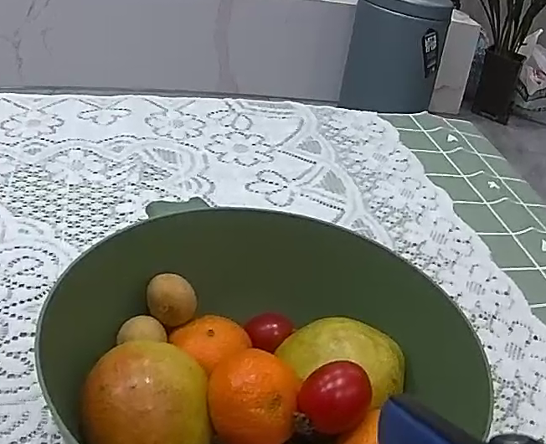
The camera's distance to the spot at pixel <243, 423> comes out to 25.7 cm.
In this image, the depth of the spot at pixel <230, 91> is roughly 174.5 cm.
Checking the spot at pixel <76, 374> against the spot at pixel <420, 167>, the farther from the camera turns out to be the spot at pixel <420, 167>.
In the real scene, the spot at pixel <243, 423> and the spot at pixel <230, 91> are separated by 155.8 cm, point to point.
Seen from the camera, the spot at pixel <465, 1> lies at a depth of 193.1 cm.
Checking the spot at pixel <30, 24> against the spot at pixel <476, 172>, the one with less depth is the spot at pixel <476, 172>.
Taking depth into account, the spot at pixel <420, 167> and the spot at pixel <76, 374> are 43.3 cm apart.
